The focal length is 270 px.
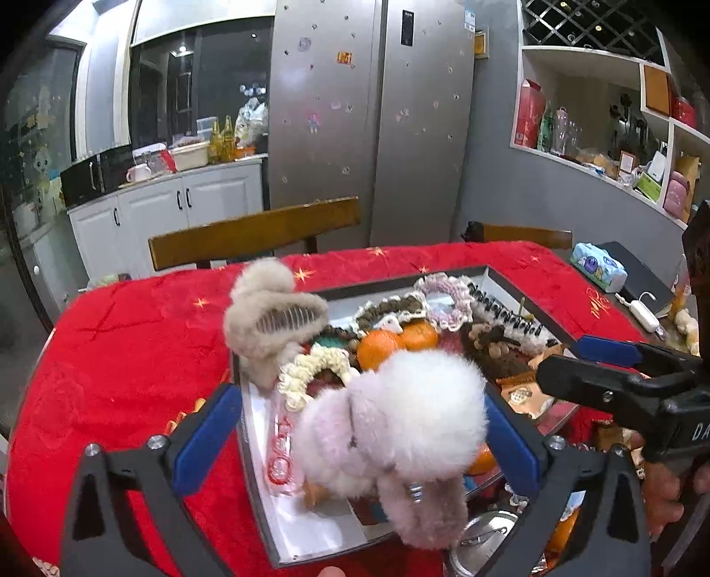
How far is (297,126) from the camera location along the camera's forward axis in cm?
83.9

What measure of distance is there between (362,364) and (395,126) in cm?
107.1

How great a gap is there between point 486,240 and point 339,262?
1.399 ft

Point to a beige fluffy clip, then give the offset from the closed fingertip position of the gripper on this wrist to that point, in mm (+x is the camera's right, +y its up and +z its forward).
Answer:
[271,318], offset (-59, 25, 55)

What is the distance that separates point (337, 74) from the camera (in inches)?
29.30

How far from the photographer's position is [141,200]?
1.062m

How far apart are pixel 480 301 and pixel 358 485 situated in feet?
0.725

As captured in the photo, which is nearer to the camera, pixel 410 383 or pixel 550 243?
pixel 410 383

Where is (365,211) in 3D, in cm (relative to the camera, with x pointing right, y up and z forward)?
(4.4, 40.4, 114.0)

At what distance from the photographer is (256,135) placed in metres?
1.235

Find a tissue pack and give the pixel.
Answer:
(597, 266)

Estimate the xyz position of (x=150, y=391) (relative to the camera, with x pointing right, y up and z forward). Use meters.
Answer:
(-0.182, -0.078, 0.182)

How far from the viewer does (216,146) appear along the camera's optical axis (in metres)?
1.129

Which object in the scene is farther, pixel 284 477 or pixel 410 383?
pixel 284 477

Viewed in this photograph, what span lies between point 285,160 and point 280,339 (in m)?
0.947

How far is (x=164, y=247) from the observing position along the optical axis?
421 mm

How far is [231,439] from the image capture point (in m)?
0.165

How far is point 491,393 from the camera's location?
95mm

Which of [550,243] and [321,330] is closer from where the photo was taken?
[321,330]
